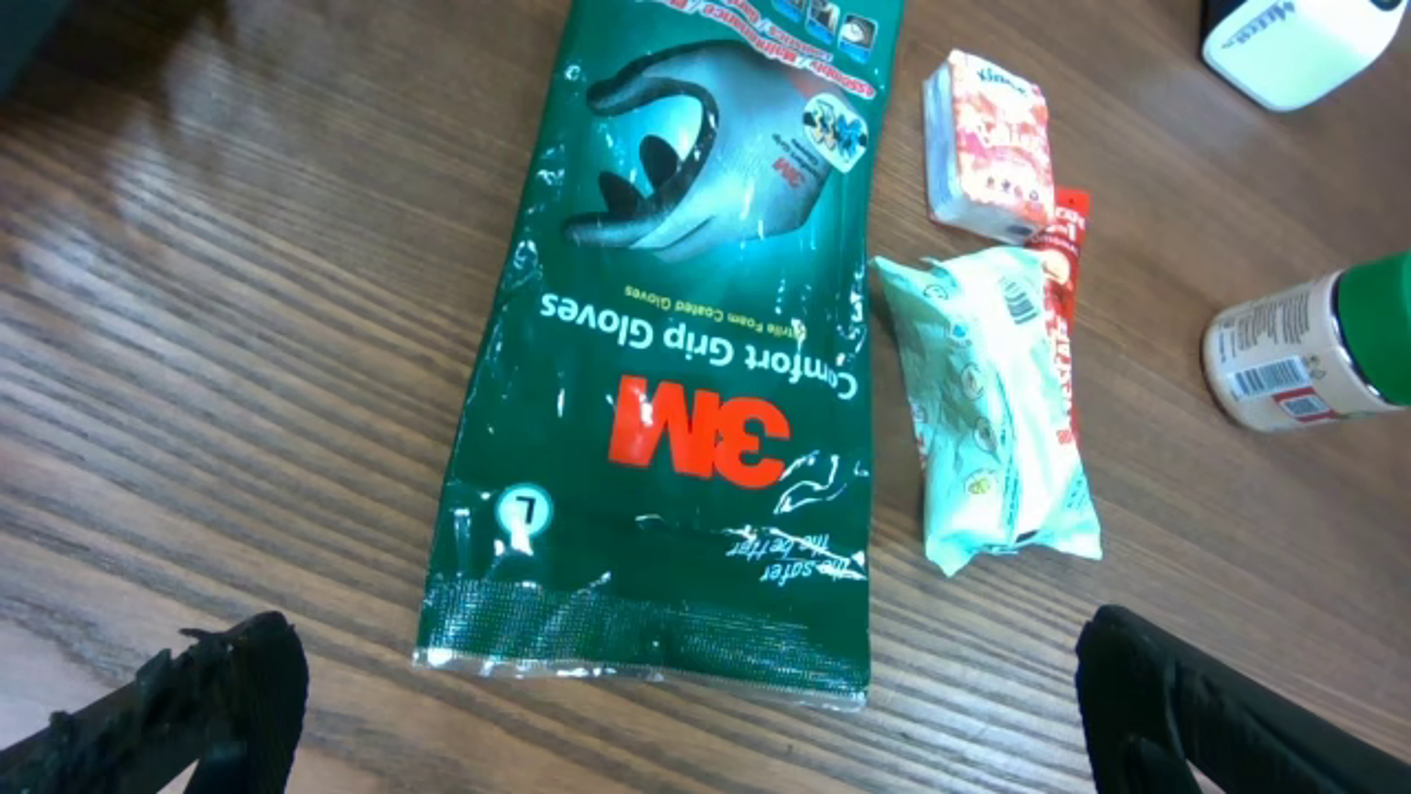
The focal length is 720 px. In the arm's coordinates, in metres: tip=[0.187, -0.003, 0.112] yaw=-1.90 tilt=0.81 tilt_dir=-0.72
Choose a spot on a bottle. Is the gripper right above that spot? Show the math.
Bottle: at (1306, 349)
Going straight down, the gripper lands at: (544, 623)
Gap right in the image ≈ 0.326 m
Gap up in the image ≈ 0.116 m
Image right, in the arm's axes = (cos(yaw), sin(yaw)) = (cos(-1.90), sin(-1.90)) = (-0.323, -0.946)
Image up, in the arm's axes = (-sin(yaw), cos(yaw)) = (0.946, -0.323)
Move = gap right · image right + gap up · image up = 0.326 · (-0.323, -0.946) + 0.116 · (0.946, -0.323) = (0.004, -0.346) m
Goal = tip + move = (0.187, -0.003) + (0.004, -0.346) = (0.191, -0.349) m
Distance to move = √(0.004² + (-0.346)²) = 0.346 m
Lined up (within 0.02 m)? 0.346 ≥ 0.02, so no
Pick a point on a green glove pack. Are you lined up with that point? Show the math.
Green glove pack: at (649, 548)
Going straight down, the gripper lands at: (544, 623)
Gap right in the image ≈ 0.030 m
Gap up in the image ≈ 0.022 m
Image right, in the arm's axes = (cos(yaw), sin(yaw)) = (cos(-1.90), sin(-1.90)) = (-0.323, -0.946)
Image up, in the arm's axes = (-sin(yaw), cos(yaw)) = (0.946, -0.323)
Move = gap right · image right + gap up · image up = 0.030 · (-0.323, -0.946) + 0.022 · (0.946, -0.323) = (0.011, -0.035) m
Goal = tip + move = (0.187, -0.003) + (0.011, -0.035) = (0.198, -0.038) m
Distance to move = √(0.011² + (-0.035)²) = 0.037 m
Lined up (within 0.02 m)? 0.037 ≥ 0.02, so no
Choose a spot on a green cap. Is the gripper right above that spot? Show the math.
Green cap: at (1374, 287)
Going straight down, the gripper lands at: (544, 623)
Gap right in the image ≈ 0.323 m
Gap up in the image ≈ 0.133 m
Image right, in the arm's axes = (cos(yaw), sin(yaw)) = (cos(-1.90), sin(-1.90)) = (-0.323, -0.946)
Image up, in the arm's axes = (-sin(yaw), cos(yaw)) = (0.946, -0.323)
Move = gap right · image right + gap up · image up = 0.323 · (-0.323, -0.946) + 0.133 · (0.946, -0.323) = (0.021, -0.349) m
Goal = tip + move = (0.187, -0.003) + (0.021, -0.349) = (0.208, -0.352) m
Distance to move = √(0.021² + (-0.349)²) = 0.350 m
Lined up (within 0.02 m)? 0.350 ≥ 0.02, so no
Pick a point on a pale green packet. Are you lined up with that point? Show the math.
Pale green packet: at (1006, 481)
Going straight down, the gripper lands at: (544, 623)
Gap right in the image ≈ 0.149 m
Gap up in the image ≈ 0.046 m
Image right, in the arm's axes = (cos(yaw), sin(yaw)) = (cos(-1.90), sin(-1.90)) = (-0.323, -0.946)
Image up, in the arm's axes = (-sin(yaw), cos(yaw)) = (0.946, -0.323)
Move = gap right · image right + gap up · image up = 0.149 · (-0.323, -0.946) + 0.046 · (0.946, -0.323) = (-0.005, -0.156) m
Goal = tip + move = (0.187, -0.003) + (-0.005, -0.156) = (0.182, -0.159) m
Distance to move = √((-0.005)² + (-0.156)²) = 0.156 m
Lined up (within 0.02 m)? 0.156 ≥ 0.02, so no
